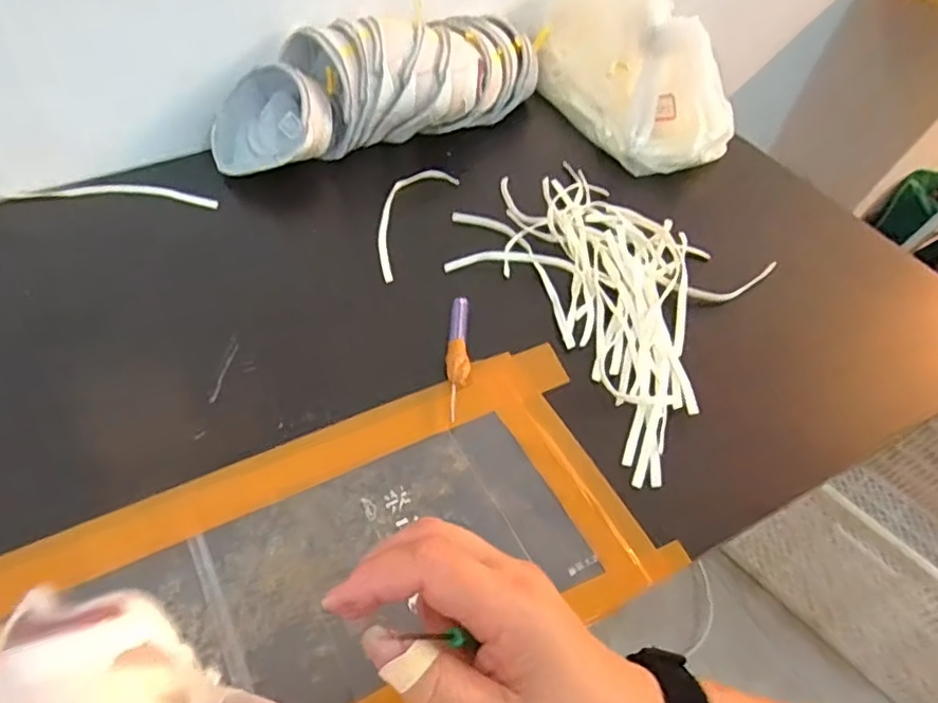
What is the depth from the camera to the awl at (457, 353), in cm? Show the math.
Opposite edges: (455, 298), (454, 422)
True span across the line of sight ≈ 9.9 cm
Span in the image = sqrt((455 - 454)^2 + (422 - 298)^2) = 124 px
Focal length ≈ 610 px
Depth = focal length * true span / span in the image = 610 * 9.9 / 124 = 48.7 cm
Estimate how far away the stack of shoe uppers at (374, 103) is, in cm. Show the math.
Opposite edges: (211, 127), (539, 61)
True span across the line of sight ≈ 34.5 cm
Span in the image = sqrt((539 - 211)^2 + (127 - 61)^2) = 335 px
Depth = focal length * true span / span in the image = 610 * 34.5 / 335 = 62.8 cm
